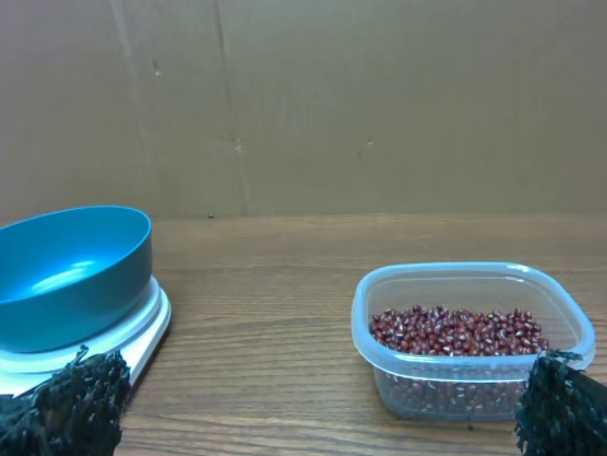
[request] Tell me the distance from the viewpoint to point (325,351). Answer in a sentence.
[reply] Point (325,351) appears at a camera distance of 14.5 inches.
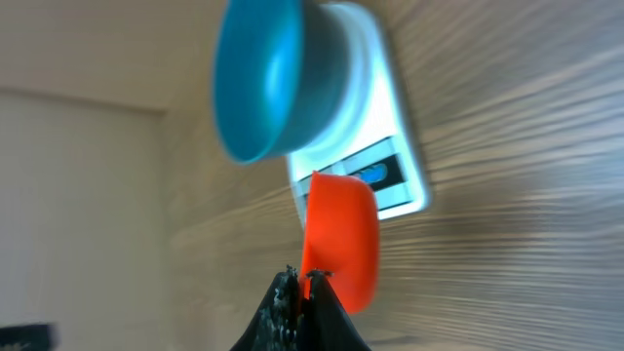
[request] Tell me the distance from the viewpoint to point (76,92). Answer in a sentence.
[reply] Point (76,92) appears at a camera distance of 31.4 inches.
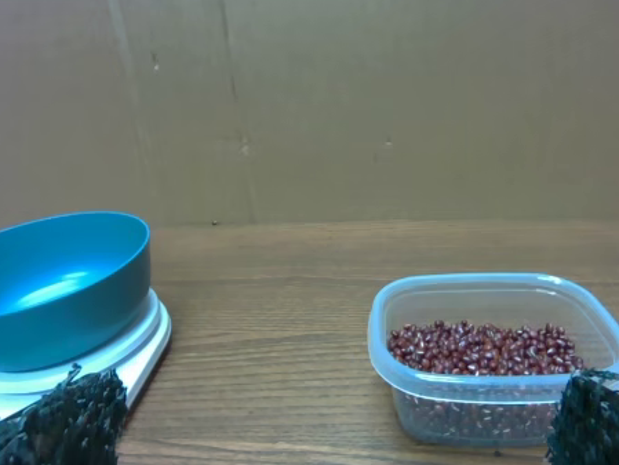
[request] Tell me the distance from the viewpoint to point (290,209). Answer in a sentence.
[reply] Point (290,209) appears at a camera distance of 25.3 inches.
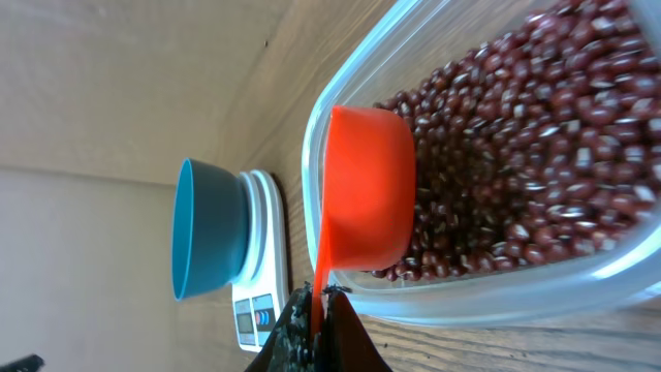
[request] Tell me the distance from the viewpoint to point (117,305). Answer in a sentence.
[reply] Point (117,305) appears at a camera distance of 39.4 inches.
